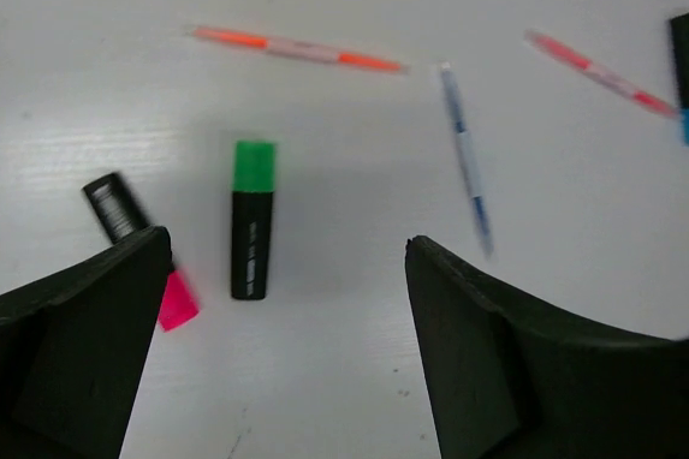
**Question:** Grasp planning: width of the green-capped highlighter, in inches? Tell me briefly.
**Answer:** roughly 1.0 inches

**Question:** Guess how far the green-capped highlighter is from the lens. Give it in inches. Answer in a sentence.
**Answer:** The camera is 11.8 inches from the green-capped highlighter.

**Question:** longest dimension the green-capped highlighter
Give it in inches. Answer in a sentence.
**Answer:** I'd say 4.0 inches.

